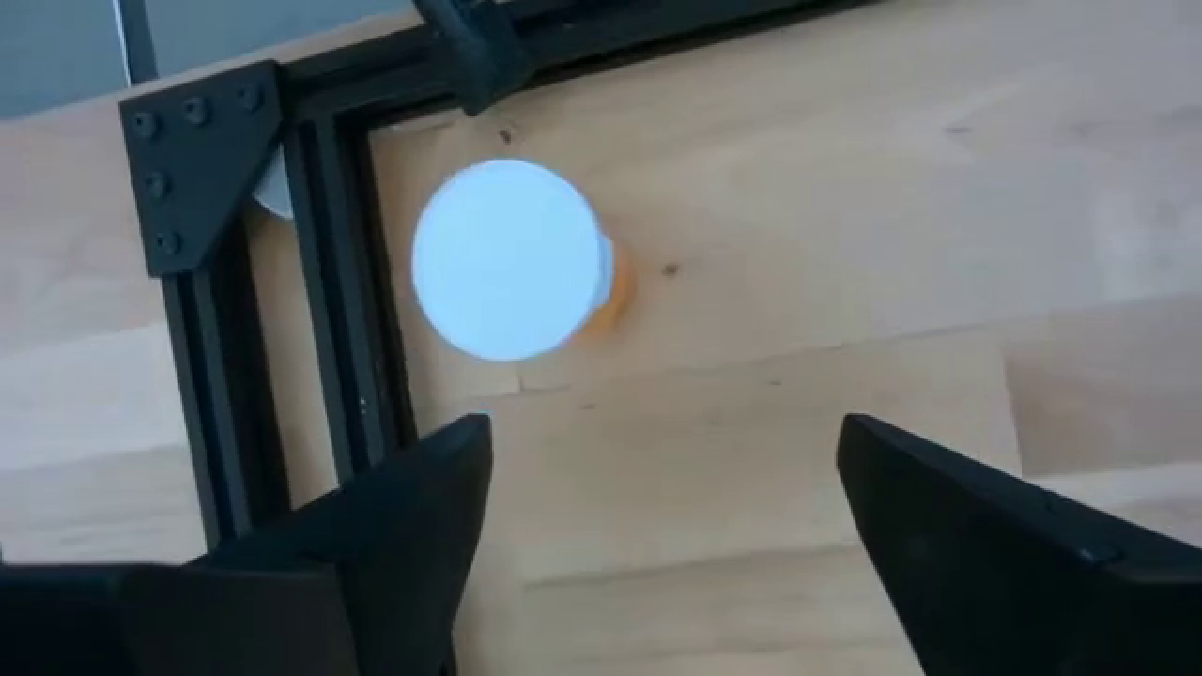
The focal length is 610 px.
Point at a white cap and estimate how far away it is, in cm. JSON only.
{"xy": [509, 260], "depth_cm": 13.5}
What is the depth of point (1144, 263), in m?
0.17
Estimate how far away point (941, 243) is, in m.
0.18
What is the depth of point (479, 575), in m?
0.21
